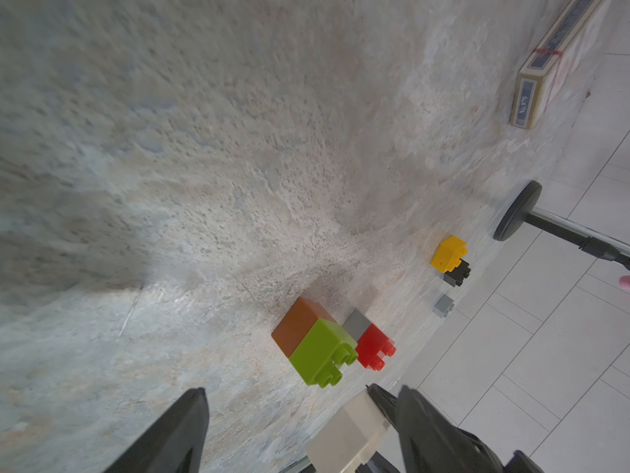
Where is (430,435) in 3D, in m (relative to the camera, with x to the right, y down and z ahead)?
(0.030, 0.049, 0.069)

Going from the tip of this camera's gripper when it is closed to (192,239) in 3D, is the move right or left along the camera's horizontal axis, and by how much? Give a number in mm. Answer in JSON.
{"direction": "left", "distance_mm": 41}

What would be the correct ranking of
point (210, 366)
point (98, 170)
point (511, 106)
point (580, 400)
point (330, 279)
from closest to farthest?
point (98, 170) → point (210, 366) → point (330, 279) → point (511, 106) → point (580, 400)

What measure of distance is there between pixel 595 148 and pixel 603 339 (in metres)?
0.44

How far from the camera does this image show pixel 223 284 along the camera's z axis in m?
0.12

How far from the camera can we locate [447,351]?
77.0cm

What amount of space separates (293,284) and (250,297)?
1.12 inches

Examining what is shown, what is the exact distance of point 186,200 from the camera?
0.284ft

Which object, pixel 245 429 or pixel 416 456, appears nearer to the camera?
pixel 416 456

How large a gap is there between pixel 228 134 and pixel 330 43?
1.86 inches

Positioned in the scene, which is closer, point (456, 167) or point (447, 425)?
point (447, 425)

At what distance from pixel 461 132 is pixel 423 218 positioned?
0.224 feet

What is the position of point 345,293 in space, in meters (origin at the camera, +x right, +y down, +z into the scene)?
(0.023, 0.043, 0.208)

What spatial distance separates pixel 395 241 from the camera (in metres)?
0.22

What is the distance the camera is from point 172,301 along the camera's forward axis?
10.2cm

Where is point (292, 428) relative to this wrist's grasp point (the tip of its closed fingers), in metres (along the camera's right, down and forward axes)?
(-0.022, 0.153, 0.202)

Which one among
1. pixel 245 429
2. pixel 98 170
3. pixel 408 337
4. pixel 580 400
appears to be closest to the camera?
pixel 98 170

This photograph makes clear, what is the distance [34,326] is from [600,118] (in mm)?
678

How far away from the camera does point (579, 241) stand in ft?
1.56

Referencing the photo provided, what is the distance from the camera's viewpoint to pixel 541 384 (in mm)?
669

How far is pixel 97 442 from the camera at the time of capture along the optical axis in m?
0.11

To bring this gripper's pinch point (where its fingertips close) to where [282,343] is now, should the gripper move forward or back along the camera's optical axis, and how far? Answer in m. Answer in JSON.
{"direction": "forward", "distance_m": 0.067}

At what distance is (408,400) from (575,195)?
30.46 inches

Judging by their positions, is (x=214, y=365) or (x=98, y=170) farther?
(x=214, y=365)

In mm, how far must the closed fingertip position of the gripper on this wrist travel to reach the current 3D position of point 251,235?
63

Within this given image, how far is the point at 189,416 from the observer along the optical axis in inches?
2.99

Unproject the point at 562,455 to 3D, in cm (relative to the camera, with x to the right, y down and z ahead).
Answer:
(58.2, 48.1, 62.4)
